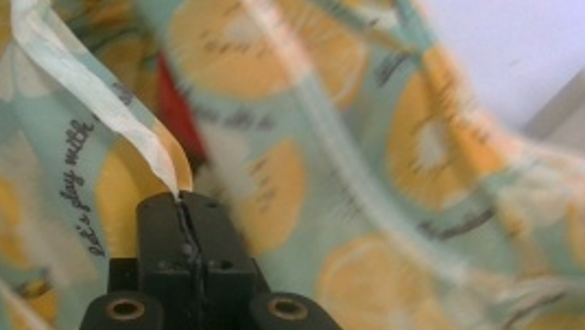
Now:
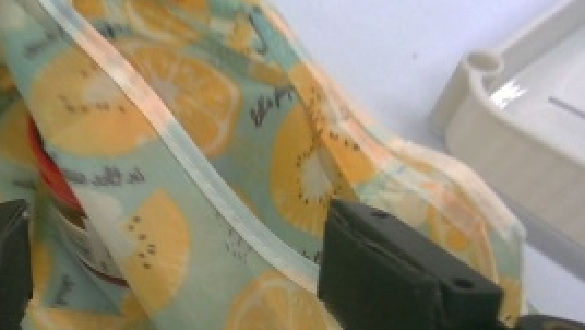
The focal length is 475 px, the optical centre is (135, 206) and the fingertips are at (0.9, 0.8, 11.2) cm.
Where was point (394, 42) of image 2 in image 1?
[494, 46]
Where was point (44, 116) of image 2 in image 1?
[181, 52]
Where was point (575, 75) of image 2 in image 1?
out of view
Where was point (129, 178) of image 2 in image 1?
[260, 123]
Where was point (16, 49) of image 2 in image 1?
out of view
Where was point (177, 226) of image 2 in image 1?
[297, 176]
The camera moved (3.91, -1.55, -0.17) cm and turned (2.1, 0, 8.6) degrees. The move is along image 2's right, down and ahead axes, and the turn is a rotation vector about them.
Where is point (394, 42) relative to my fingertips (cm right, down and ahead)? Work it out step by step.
Match in image 1: (494, 46)
Lens distortion: small
With the camera's turn undone = (494, 46) rotated by (-2.1, 0, -8.6) degrees = (463, 14)
Shift in x = 463 − 394 = 69 px
Pixels from centre = 463 − 135 = 328 px
Depth = (focal length × move right − pixels from centre × move ahead) / shift = (475 × 3.91 − 328 × (-0.17)) / 69 = (1857.25 − (-55.76)) / 69 = 1913.01 / 69 = 27.7 cm
Right of the camera ≈ 15.2 cm
Down from the camera ≈ -9.7 cm
Offset = (right, down, depth) − fingertips = (15.2, -9.7, 27.7) − (0.9, 0.8, 11.2) = (14.3, -10.5, 16.5) cm
Is that point where the fingertips would close? no
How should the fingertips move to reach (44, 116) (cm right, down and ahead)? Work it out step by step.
Match in image 1: (181, 52)
Lens distortion: small
With the camera's turn undone = (181, 52) rotated by (-2.1, 0, -8.6) degrees = (158, 66)
Shift in x = 158 − 44 = 114 px
Pixels from centre = 158 − 135 = 23 px
Depth = (focal length × move right − pixels from centre × move ahead) / shift = (475 × 3.91 − 23 × (-0.17)) / 114 = (1857.25 − (-3.91)) / 114 = 1861.16 / 114 = 16.3 cm
Right of the camera = (x − centre x) × depth / focal length = (44 − 135) × 16.3 / 475 = -3.1 cm
Down from the camera = (y − centre y) × depth / focal length = (116 − 206) × 16.3 / 475 = -3.1 cm
Offset = (right, down, depth) − fingertips = (-3.1, -3.1, 16.3) − (0.9, 0.8, 11.2) = (-4.0, -3.9, 5.1) cm
Is that point where the fingertips would close? no
